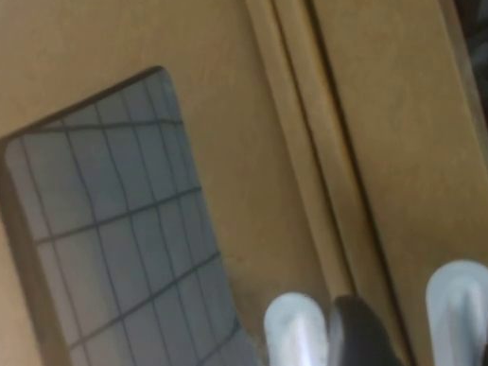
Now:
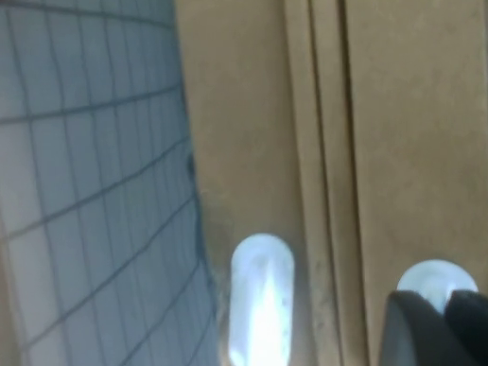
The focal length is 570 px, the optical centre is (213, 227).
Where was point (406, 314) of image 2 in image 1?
on the gripper
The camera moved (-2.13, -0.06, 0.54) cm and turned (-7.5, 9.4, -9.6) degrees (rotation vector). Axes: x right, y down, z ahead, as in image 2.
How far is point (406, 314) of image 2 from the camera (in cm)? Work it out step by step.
Same point in image 1: it moves with the camera, so can't triangulate
Depth by eye ≈ 10.1 cm
